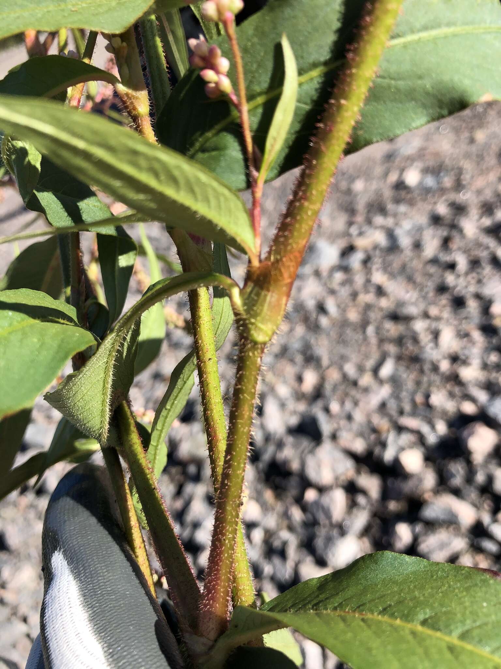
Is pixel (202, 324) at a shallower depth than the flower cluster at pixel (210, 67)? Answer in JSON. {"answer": false}
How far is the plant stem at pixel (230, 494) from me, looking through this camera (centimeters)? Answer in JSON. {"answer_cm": 19.3}
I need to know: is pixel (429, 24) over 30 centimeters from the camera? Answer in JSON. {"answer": false}
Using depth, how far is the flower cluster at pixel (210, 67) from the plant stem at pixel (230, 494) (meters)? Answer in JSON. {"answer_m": 0.096}
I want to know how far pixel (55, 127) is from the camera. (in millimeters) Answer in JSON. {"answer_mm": 146}
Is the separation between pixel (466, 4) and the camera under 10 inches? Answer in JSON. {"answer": true}
